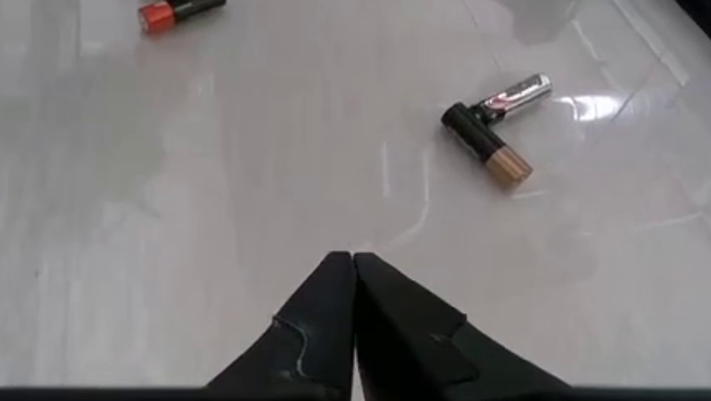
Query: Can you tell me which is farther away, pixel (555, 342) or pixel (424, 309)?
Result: pixel (555, 342)
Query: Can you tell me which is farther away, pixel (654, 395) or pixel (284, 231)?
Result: pixel (284, 231)
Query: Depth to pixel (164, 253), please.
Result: 21.2 cm
